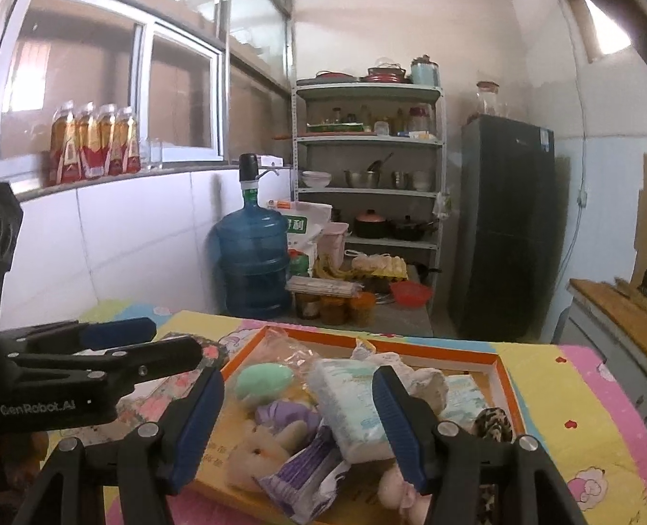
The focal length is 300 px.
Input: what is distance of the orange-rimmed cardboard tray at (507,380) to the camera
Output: 25.2cm.
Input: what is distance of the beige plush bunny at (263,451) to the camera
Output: 17.4cm.
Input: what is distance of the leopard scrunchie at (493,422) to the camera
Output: 14.4cm.
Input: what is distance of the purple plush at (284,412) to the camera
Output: 21.7cm.
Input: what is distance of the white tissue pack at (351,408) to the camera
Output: 16.3cm.
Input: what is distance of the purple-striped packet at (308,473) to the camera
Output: 15.1cm.
